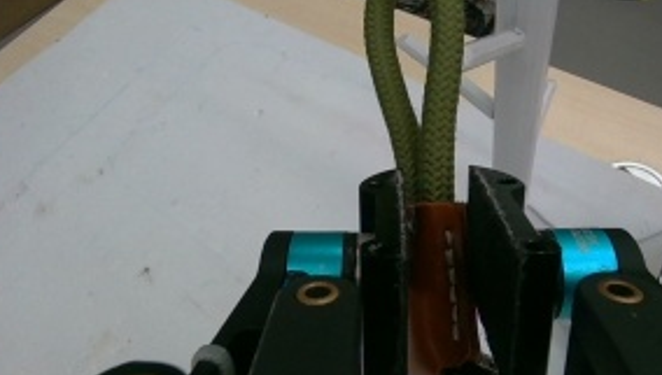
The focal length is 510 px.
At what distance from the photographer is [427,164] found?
0.344 ft

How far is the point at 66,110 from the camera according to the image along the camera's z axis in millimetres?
506

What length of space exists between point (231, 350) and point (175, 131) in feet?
1.332

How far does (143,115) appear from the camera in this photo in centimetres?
47.6

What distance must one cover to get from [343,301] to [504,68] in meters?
0.149

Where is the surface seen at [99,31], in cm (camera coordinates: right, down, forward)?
(-24.1, -16.4, 56.0)

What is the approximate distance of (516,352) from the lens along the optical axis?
0.076 m

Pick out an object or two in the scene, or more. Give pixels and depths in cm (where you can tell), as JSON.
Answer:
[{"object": "keychain", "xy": [420, 66]}, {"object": "white peg stand", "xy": [525, 43], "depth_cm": 17.1}]

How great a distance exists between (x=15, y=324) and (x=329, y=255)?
0.392 metres

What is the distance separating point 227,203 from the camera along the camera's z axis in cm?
40.0

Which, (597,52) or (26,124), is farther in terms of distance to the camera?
(597,52)

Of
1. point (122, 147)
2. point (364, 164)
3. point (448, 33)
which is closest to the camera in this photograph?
point (448, 33)

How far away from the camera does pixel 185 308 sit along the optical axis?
0.363 meters

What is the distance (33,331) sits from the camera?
0.385 metres

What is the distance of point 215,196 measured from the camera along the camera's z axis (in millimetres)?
407

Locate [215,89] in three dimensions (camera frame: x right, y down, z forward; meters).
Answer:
(-0.102, -0.088, 0.470)

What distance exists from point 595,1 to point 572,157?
1.122 meters

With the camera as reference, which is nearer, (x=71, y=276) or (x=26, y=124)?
(x=71, y=276)
